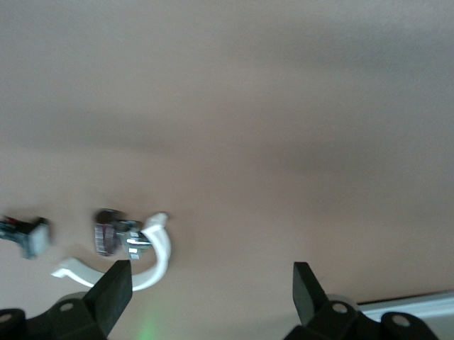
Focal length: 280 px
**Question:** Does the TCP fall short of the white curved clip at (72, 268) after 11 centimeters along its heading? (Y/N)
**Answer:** Y

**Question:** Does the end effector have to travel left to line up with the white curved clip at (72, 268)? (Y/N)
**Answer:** Y

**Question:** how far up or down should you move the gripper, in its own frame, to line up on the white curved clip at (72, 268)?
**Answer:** 9.9 centimeters down

